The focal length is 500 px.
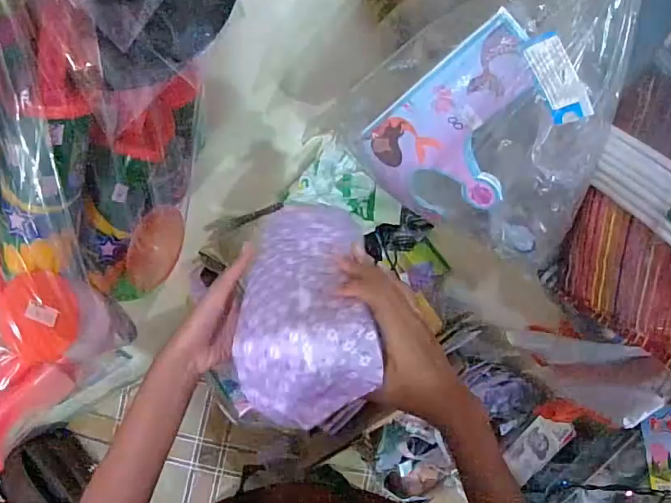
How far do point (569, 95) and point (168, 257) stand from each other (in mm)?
362

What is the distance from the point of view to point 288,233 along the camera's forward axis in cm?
51.0

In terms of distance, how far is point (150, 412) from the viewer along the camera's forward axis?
0.406m

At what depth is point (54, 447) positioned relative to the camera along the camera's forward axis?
1.118 m

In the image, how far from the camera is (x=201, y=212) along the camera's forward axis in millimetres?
790

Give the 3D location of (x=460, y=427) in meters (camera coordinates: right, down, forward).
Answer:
(0.107, 0.140, 0.387)

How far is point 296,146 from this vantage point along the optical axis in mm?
793

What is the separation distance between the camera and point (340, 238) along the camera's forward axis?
1.643ft

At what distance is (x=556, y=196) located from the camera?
16.18 inches

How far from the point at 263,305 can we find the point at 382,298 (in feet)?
0.315

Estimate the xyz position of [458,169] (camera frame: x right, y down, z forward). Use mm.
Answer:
(112, -73, 438)

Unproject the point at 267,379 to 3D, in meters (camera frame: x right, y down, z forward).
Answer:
(-0.051, 0.099, 0.376)

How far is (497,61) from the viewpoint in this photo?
0.360 meters

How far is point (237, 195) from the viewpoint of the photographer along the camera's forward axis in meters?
0.813
